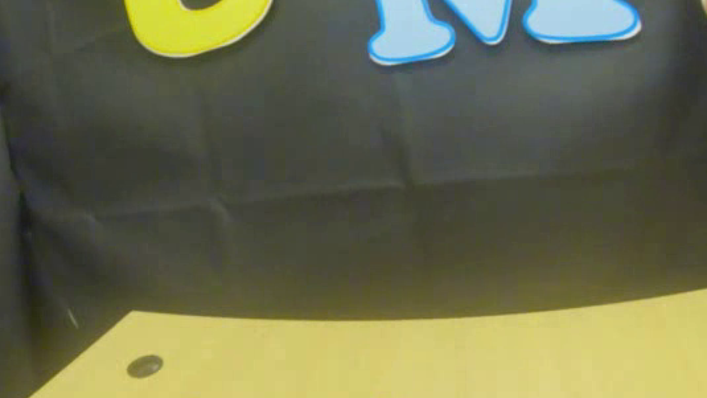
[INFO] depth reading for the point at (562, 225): 511 mm.
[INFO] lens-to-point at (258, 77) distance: 588 mm.
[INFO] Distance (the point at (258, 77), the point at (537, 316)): 534 mm.
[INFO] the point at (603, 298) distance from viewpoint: 515 mm.
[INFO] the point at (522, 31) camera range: 463 mm.
